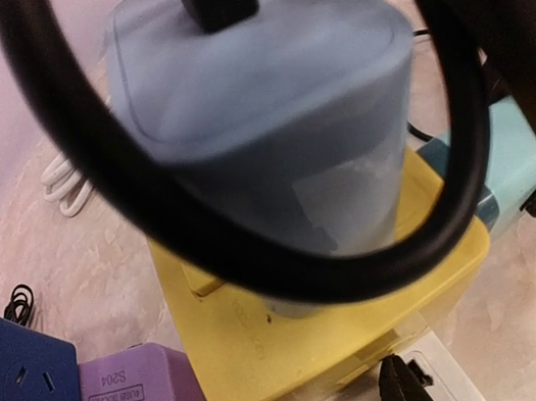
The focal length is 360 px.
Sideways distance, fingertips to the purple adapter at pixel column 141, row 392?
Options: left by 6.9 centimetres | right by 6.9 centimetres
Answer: left by 6.9 centimetres
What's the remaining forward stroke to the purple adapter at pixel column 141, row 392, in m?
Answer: 0.007 metres
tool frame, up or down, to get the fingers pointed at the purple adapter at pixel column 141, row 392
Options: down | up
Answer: down
